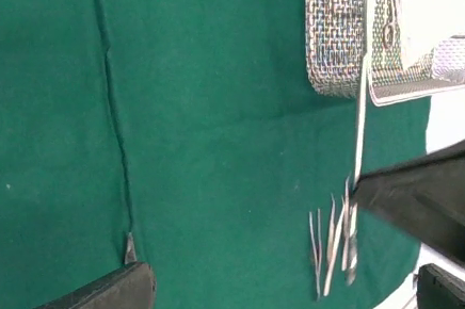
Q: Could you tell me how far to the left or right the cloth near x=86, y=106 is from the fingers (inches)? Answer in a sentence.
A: In the left-right direction, the cloth near x=86, y=106 is displaced from the claw by 4.4 in to the left.
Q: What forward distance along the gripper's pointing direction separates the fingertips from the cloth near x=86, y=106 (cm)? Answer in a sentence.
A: Measured along the approach axis, the fingertips are short of the cloth near x=86, y=106 by 12.2 cm.
